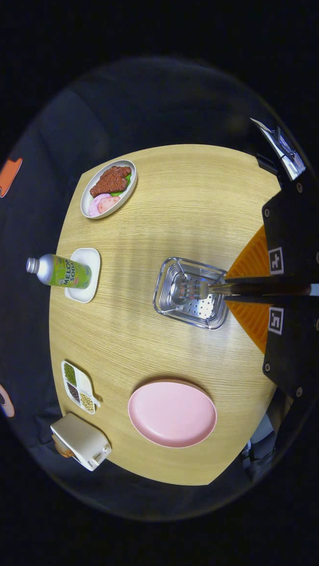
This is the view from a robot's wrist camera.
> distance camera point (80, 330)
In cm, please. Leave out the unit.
36.4
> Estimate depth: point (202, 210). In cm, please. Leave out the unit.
29.3
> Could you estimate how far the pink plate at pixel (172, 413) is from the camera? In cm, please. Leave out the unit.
26.2
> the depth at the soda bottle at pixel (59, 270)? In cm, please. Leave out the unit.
24.6
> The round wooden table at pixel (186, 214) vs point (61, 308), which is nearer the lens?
round wooden table at pixel (186, 214)
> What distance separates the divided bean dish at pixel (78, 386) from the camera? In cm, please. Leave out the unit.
33.6
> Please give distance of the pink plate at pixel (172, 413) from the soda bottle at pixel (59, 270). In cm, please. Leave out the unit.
39.8
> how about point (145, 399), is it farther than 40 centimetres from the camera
no
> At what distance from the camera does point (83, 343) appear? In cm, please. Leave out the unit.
35.9
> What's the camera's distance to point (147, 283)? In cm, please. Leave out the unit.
31.6
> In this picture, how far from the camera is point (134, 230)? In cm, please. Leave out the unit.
33.7
